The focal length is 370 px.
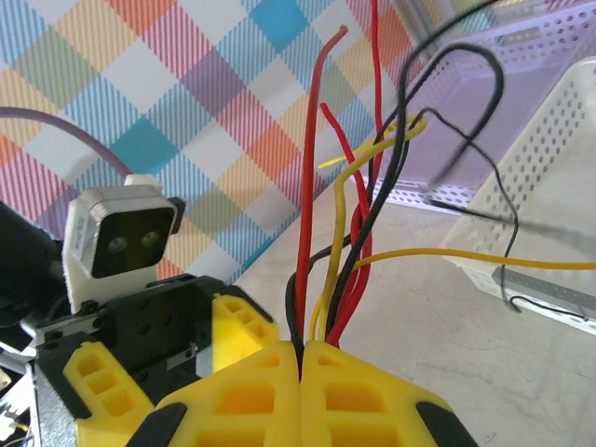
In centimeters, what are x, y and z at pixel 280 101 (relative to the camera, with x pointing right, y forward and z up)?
(-2.6, 72.7, 24.6)

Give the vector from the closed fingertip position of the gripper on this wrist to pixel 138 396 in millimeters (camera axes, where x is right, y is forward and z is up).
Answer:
(-65, 55, -35)

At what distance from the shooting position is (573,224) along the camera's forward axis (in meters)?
0.380

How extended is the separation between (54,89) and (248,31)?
1.114 feet

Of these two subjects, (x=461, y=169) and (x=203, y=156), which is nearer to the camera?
(x=461, y=169)

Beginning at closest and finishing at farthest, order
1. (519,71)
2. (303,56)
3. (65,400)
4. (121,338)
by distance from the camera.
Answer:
1. (65,400)
2. (121,338)
3. (519,71)
4. (303,56)

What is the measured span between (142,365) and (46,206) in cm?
54.2

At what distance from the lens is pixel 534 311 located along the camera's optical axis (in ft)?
1.158

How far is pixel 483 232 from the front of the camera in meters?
0.393

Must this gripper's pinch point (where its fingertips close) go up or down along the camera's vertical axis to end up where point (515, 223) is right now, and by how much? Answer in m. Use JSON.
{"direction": "up", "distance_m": 0.037}

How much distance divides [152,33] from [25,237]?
0.509 meters

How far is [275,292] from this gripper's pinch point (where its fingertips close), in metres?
0.553

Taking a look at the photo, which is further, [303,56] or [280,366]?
[303,56]

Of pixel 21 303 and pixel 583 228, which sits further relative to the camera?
pixel 583 228

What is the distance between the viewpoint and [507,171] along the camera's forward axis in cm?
39.3

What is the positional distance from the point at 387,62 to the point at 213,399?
2.797 feet

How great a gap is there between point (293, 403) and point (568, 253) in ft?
1.344

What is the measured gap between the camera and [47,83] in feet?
1.874

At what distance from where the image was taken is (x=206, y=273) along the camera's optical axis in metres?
0.776

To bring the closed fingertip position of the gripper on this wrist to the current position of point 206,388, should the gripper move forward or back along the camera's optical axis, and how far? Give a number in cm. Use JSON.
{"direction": "back", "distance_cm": 2.4}

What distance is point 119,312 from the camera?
193 mm

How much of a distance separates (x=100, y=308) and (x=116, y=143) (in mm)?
513

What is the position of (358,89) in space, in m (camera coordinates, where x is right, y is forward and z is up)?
(0.141, 0.787, 0.291)

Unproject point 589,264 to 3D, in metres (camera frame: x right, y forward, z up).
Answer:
(0.272, 0.333, -0.036)

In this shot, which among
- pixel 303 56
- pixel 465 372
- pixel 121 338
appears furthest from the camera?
pixel 303 56

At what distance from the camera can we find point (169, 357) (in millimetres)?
225

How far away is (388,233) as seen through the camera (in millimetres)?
556
